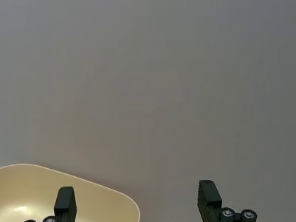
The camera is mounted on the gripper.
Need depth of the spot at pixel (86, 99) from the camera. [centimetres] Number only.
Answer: 40.0
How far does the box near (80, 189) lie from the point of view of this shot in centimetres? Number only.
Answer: 42.5
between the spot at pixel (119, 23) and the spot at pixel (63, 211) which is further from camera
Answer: spot at pixel (119, 23)
